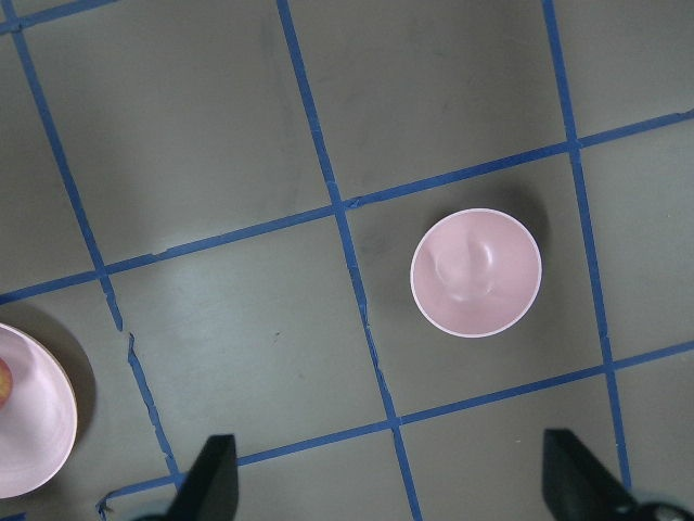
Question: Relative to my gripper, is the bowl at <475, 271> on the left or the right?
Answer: right

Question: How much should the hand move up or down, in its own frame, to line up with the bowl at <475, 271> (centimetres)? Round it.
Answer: up: 1 centimetre

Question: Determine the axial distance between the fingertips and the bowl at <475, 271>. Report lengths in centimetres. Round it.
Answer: 35 centimetres

